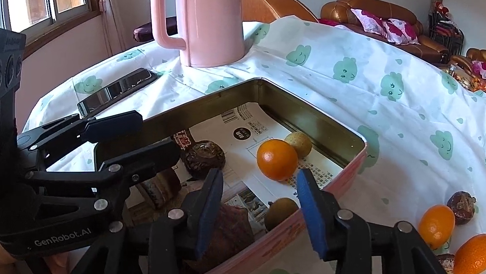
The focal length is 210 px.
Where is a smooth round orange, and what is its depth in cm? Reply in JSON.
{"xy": [277, 156], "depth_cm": 16.8}
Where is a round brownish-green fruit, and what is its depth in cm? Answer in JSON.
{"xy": [283, 207], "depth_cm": 14.7}
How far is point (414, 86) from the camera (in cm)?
28.6
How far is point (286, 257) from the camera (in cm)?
12.6
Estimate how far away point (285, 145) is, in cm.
17.4
